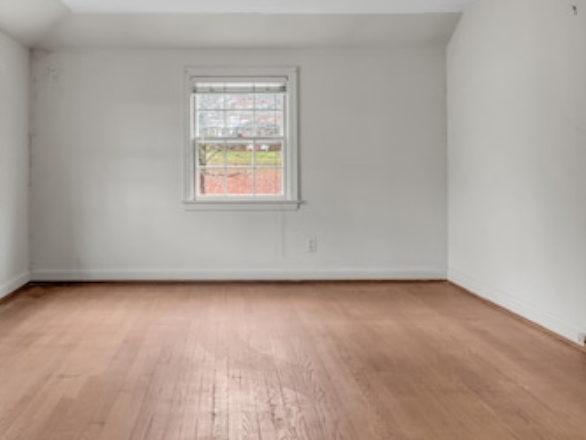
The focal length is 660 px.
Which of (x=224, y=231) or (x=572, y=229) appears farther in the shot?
(x=224, y=231)

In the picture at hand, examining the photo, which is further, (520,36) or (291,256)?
(291,256)

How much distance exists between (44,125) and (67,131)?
22 centimetres

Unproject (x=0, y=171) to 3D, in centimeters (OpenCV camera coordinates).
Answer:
(-243, -40, 531)

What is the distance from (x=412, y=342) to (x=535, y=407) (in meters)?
1.19

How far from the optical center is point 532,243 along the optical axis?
4.81 metres

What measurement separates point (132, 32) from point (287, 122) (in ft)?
5.55

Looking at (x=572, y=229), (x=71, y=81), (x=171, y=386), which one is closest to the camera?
(x=171, y=386)

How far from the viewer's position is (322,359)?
3.83 meters

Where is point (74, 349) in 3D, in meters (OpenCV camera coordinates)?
(-1.31, 0.78, 3.93)

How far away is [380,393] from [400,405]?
0.18 m

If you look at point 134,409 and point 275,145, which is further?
point 275,145

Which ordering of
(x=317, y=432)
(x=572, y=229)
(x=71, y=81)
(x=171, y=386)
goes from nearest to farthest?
(x=317, y=432), (x=171, y=386), (x=572, y=229), (x=71, y=81)

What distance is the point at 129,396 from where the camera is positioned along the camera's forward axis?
3.12m

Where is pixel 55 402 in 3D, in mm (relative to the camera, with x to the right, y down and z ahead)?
(-1097, 838, 3019)

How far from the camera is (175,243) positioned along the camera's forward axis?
6.36 metres

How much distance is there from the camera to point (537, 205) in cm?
469

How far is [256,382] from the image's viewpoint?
3386 mm

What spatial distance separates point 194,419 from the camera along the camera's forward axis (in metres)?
2.85

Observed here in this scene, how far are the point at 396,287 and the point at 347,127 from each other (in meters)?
1.58

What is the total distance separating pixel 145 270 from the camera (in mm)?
6325

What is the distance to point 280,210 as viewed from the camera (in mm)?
6443

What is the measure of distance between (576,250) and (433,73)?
9.13ft
